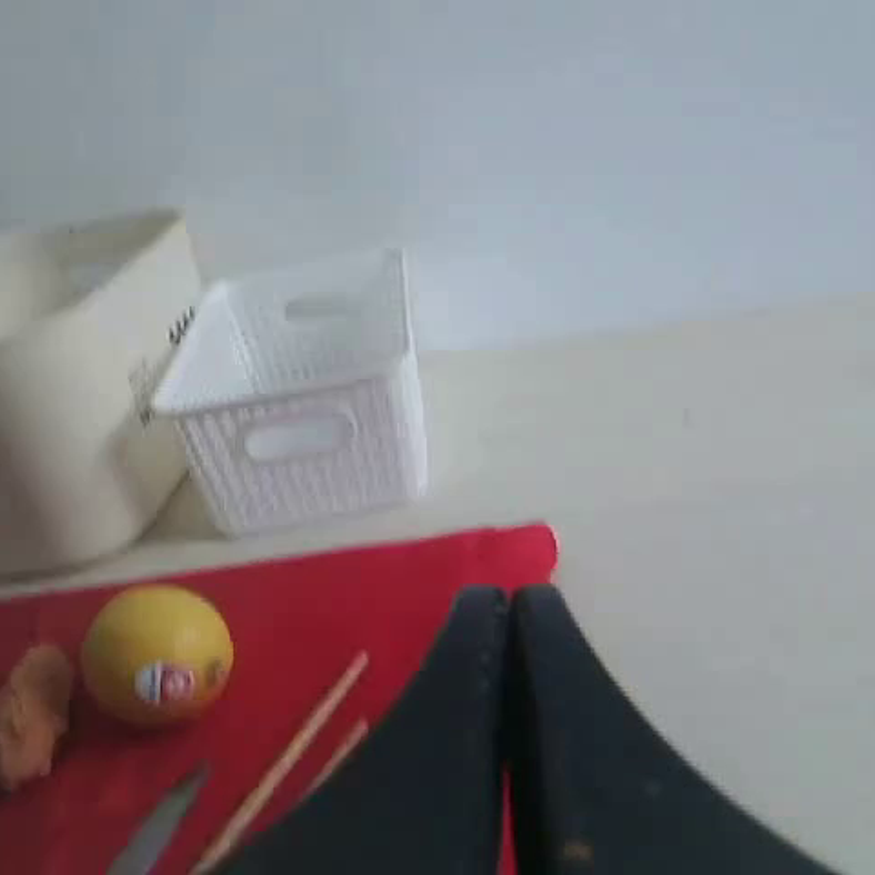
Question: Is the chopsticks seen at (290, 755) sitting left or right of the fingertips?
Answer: left

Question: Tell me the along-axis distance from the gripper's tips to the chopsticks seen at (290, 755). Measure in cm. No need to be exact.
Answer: 20 cm

